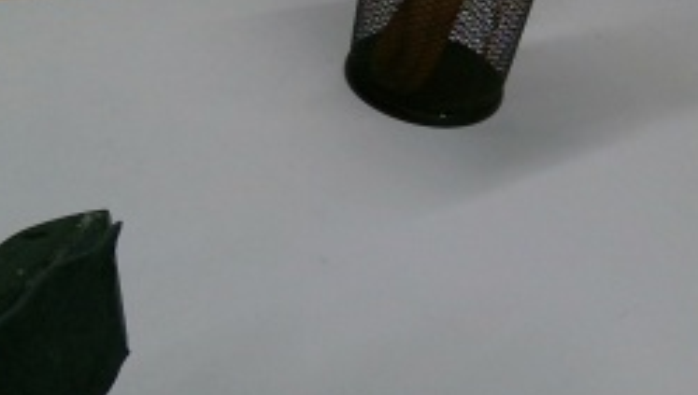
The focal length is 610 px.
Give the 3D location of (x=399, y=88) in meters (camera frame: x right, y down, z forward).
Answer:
(0.024, -0.051, 0.286)

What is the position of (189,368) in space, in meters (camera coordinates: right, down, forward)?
(-0.048, 0.051, 0.181)

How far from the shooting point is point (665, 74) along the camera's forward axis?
1.199 ft

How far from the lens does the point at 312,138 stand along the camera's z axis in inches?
10.77

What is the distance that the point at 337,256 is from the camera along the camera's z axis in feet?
0.731

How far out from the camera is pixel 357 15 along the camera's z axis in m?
0.291

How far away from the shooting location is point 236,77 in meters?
0.302

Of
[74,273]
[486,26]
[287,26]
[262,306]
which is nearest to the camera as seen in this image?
[74,273]

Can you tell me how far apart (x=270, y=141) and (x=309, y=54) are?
0.260 ft

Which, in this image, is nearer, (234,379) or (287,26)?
(234,379)

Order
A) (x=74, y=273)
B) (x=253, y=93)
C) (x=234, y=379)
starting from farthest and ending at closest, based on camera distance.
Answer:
(x=253, y=93), (x=234, y=379), (x=74, y=273)

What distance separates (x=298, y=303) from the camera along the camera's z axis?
204mm

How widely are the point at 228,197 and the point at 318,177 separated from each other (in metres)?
0.038

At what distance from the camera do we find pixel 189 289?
0.203m

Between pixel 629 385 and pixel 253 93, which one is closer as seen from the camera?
pixel 629 385

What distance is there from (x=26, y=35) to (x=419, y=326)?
0.240 meters

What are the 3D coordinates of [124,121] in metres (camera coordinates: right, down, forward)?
(-0.095, -0.032, 0.264)

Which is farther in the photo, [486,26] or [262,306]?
[486,26]

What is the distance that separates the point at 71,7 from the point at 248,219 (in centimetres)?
18.4

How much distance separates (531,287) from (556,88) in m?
0.154

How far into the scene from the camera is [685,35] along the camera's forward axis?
0.413m

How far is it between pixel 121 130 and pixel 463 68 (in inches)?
5.90

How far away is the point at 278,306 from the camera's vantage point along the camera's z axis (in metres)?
0.202
